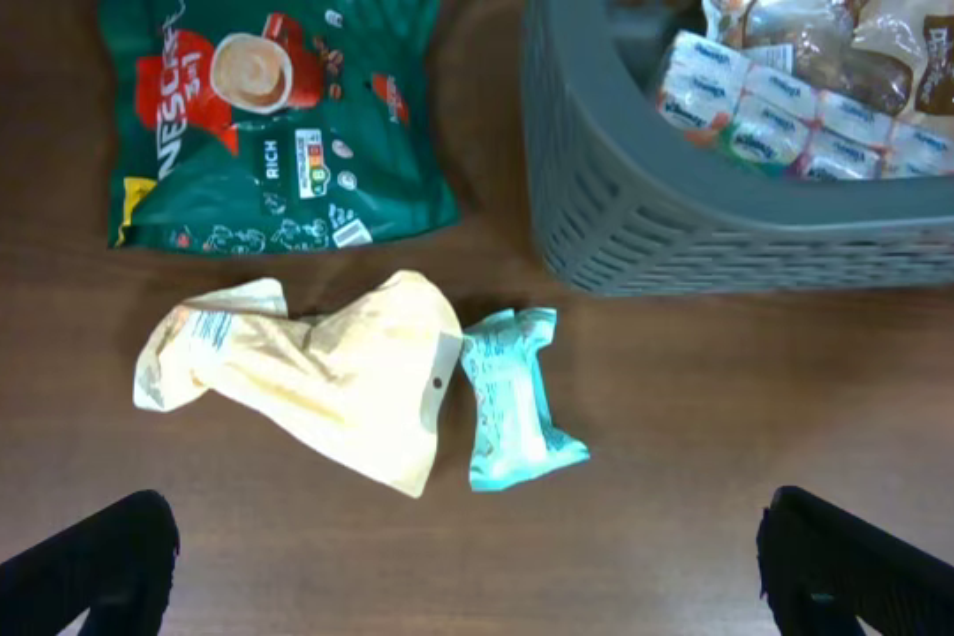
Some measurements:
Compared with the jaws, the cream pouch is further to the left in the image.
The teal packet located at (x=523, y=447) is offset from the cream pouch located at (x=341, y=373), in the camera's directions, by 12.1 centimetres right, 4.8 centimetres down and 0.6 centimetres back.
